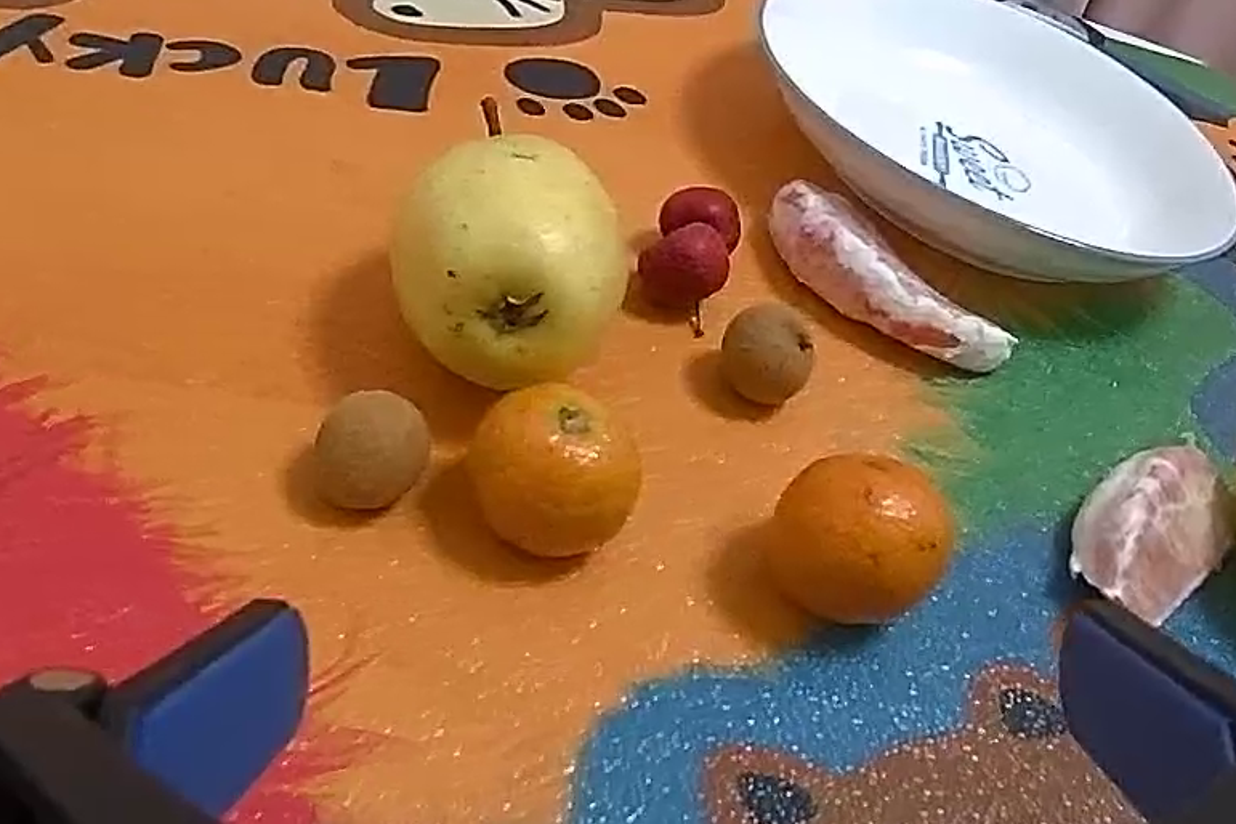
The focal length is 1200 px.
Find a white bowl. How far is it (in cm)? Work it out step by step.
Pixel: (1004, 138)
Opposite edges: (761, 14), (1220, 251)
Span in pixels = sqrt((1220 - 761)**2 + (251 - 14)**2) = 517 px
Real span ~ 19.7 cm
Depth = focal length * real span / span in pixels = 1200 * 19.7 / 517 = 45.7 cm
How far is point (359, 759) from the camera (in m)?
0.220
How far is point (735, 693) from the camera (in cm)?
25.7
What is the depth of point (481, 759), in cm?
22.8
